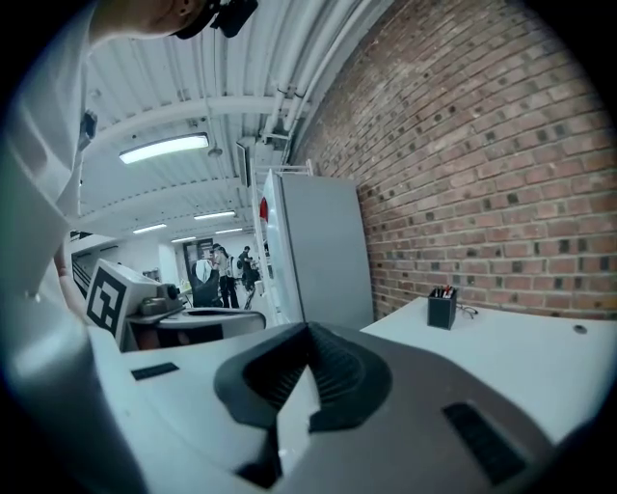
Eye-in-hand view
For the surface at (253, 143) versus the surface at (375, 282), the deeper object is the surface at (253, 143).
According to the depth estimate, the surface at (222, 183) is 2.68 m from the camera.
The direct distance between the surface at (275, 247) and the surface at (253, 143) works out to 1.78 m.
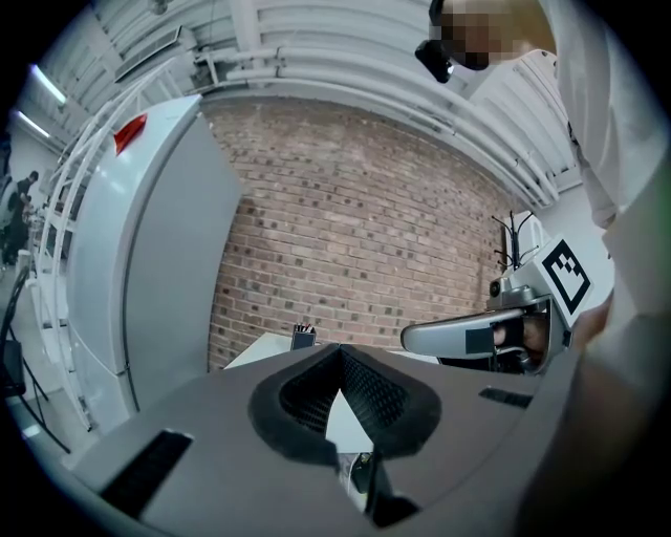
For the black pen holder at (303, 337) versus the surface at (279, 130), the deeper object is the surface at (279, 130).
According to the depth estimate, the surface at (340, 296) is 0.85 m from the camera.
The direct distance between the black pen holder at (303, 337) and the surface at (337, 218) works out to 0.64 m.
